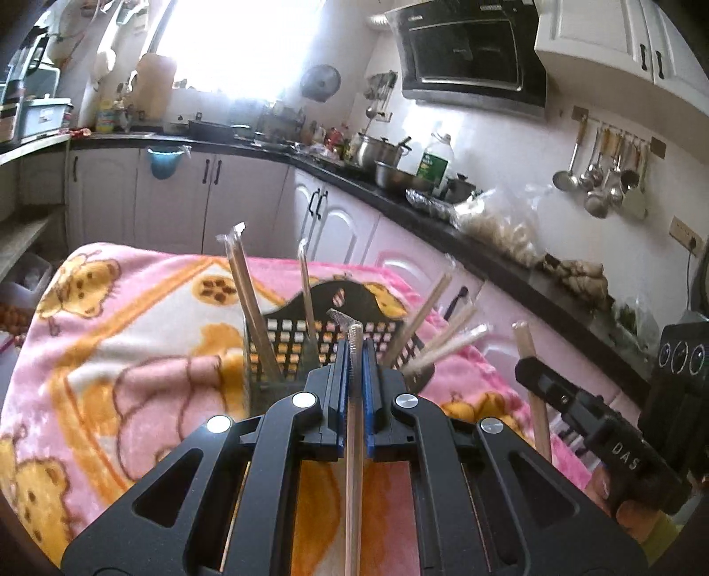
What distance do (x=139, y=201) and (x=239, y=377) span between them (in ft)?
4.216

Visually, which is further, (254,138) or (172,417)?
(254,138)

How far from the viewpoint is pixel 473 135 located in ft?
3.572

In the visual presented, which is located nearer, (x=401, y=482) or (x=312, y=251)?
(x=401, y=482)

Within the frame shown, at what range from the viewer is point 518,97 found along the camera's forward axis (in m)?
0.777

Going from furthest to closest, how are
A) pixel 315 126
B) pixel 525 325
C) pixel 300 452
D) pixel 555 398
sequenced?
1. pixel 315 126
2. pixel 525 325
3. pixel 555 398
4. pixel 300 452

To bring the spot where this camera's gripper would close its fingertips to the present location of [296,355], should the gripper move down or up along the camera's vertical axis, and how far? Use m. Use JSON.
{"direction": "down", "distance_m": 0.040}

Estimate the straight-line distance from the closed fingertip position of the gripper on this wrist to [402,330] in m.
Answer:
0.170

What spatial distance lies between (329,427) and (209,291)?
0.426m

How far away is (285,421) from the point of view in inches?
2.59

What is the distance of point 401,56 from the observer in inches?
46.04

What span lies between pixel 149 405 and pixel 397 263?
2.244 feet

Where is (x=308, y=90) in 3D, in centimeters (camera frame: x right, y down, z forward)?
(-33.3, -139.4, 160.6)

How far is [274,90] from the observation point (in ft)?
5.011

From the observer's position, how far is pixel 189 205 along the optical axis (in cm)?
118.6

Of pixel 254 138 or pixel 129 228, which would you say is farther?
pixel 254 138

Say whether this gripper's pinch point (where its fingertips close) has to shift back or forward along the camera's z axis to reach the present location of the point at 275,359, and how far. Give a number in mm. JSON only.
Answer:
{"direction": "forward", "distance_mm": 96}

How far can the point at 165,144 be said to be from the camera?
947 millimetres

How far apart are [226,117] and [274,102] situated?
1.149 feet

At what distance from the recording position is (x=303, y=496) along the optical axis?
19.5cm

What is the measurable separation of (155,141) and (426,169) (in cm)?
129.3

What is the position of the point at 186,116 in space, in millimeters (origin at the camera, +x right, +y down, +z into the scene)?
(-1101, -1090, 1293)

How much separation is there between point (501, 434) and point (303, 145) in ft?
5.742

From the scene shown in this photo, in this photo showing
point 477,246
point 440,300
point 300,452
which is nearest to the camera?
point 300,452

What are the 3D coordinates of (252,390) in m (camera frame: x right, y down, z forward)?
(-0.076, 0.080, 0.183)

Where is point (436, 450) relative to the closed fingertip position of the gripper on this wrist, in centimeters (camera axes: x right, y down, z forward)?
(2.1, 0.7, -7.4)

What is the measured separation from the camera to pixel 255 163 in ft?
4.151
